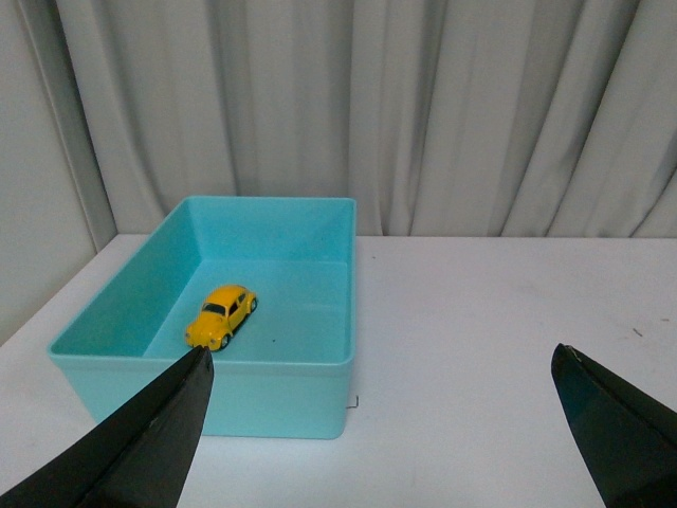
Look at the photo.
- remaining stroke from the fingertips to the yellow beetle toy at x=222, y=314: 28.3cm
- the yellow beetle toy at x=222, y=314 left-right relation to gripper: left
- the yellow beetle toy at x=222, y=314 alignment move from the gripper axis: left by 13.1cm / down by 20.6cm
